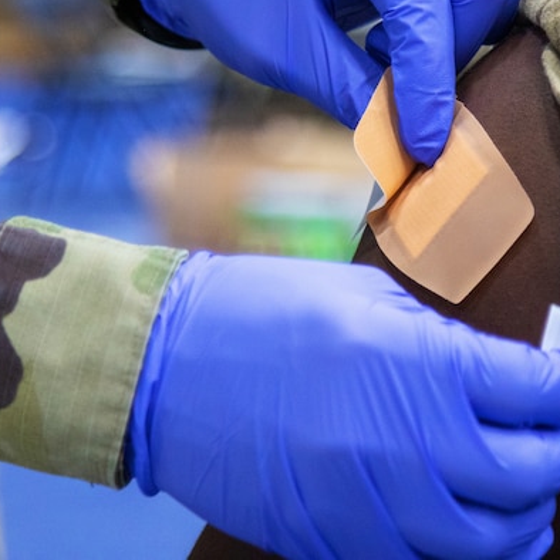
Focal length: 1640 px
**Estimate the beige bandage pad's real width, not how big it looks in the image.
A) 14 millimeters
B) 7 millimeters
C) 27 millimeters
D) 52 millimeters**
D) 52 millimeters

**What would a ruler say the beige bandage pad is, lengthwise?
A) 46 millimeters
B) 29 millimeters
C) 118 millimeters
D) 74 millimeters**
D) 74 millimeters

